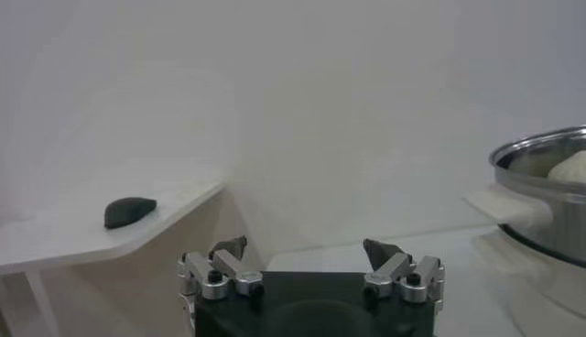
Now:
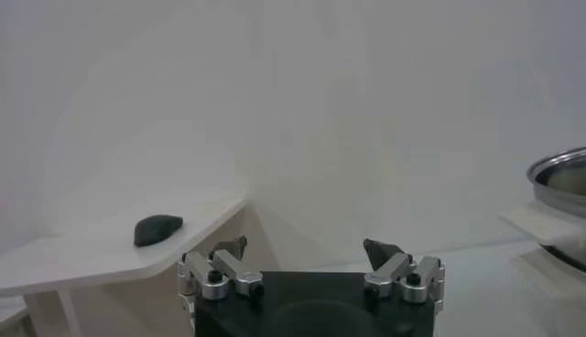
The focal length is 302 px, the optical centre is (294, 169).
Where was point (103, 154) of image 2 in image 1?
[74, 134]
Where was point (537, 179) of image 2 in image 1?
[498, 164]
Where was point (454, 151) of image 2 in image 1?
[428, 138]
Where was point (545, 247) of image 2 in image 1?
[501, 227]
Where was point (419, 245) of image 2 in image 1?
[392, 229]
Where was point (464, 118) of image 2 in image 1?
[438, 105]
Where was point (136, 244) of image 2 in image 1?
[107, 227]
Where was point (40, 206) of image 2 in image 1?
[6, 188]
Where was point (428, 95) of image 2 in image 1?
[405, 82]
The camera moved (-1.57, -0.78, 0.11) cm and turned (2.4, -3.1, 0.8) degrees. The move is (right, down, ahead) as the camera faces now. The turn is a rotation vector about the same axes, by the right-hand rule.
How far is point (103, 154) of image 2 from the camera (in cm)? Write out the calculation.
In image 1: (74, 134)
Lens distortion: small
With the camera's turn undone = (74, 134) rotated by (-2.4, 3.1, -0.8) degrees = (98, 151)
Parallax in x = 98 - 103 = -5 px, too small to triangulate
Depth: about 76.2 cm
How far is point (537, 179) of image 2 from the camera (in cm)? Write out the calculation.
In image 1: (498, 164)
Lens distortion: small
With the camera's turn undone = (498, 164) rotated by (-2.4, 3.1, -0.8) degrees = (523, 174)
Parallax in x = 523 - 537 = -14 px
Pixels from centre = 523 - 294 = 229 px
Depth = (focal length * move right - pixels from centre * move ahead) / parallax = (302 * (-1.57) - 229 * 0.11) / (-14) = (-474.14 - 25.19) / (-14) = -499.33 / (-14) = 35.7 cm
